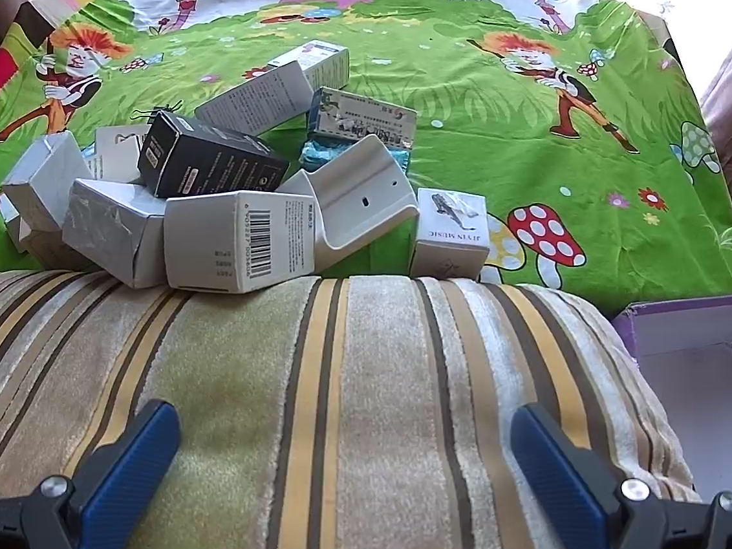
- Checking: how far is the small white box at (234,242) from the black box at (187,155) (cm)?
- roughly 8.3 centimeters
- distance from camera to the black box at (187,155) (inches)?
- Roughly 7.5 inches.
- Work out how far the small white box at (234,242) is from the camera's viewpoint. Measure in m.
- Estimated at 0.145 meters.
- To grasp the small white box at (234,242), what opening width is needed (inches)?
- I'd estimate 1.5 inches.
